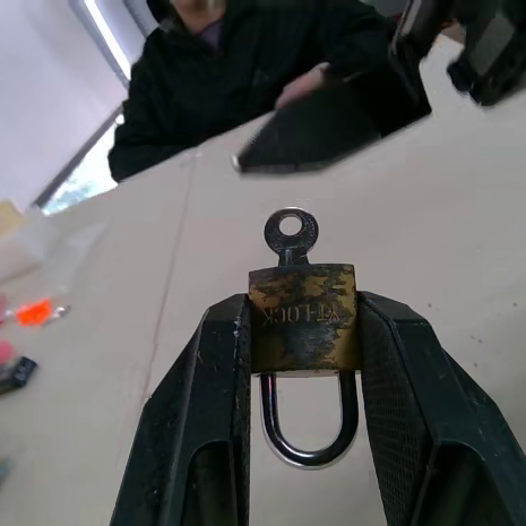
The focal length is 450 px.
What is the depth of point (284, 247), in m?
0.109
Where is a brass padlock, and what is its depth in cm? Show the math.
Pixel: (301, 300)
Endpoints: (300, 209), (309, 466)
Apparent span = sqrt((309 - 300)**2 + (466 - 209)**2) = 257 px
Physical span ~ 5.9 cm
Distance from the camera = focal length * physical span / apparent span = 450 * 5.9 / 257 = 10.3 cm
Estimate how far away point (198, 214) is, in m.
0.501
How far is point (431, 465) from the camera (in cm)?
5.9
